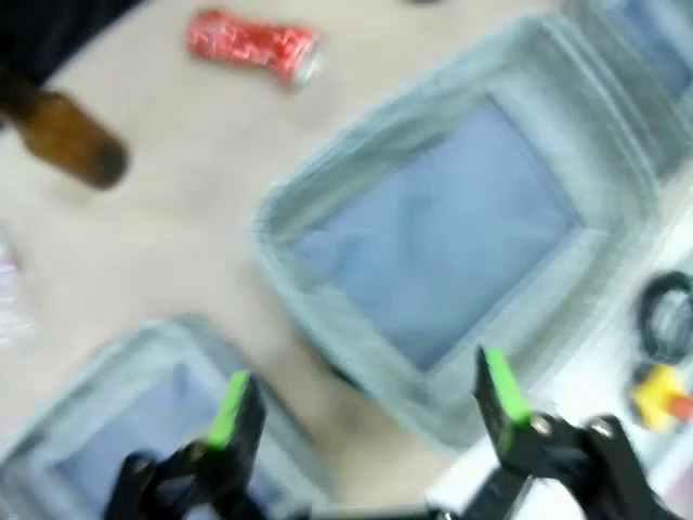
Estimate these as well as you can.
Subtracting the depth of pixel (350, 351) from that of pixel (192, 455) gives -13.6 cm.
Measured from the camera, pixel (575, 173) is 32.8 cm away.
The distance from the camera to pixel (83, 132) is 24.0 cm.
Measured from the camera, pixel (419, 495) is 32.6 cm away.
